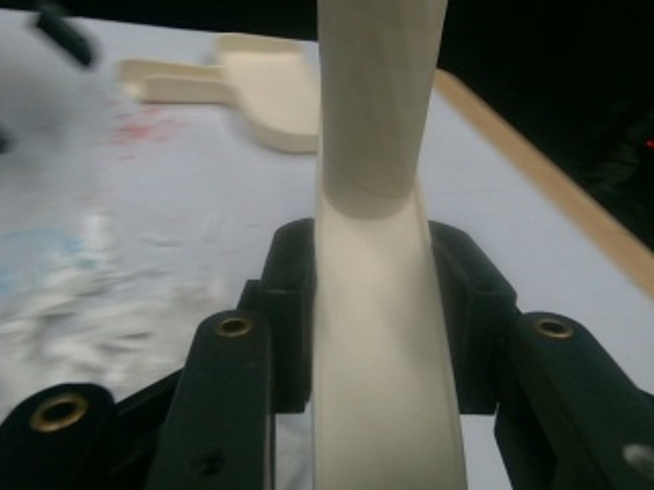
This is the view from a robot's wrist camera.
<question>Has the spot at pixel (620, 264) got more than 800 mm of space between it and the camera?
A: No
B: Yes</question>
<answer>A</answer>
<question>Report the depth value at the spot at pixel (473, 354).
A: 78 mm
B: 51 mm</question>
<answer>A</answer>
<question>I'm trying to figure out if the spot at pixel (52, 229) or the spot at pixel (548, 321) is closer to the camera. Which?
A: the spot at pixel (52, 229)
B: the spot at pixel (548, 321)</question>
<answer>B</answer>
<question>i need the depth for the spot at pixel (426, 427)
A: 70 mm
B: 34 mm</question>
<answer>A</answer>
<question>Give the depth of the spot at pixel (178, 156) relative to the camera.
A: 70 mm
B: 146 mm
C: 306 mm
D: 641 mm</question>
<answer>C</answer>
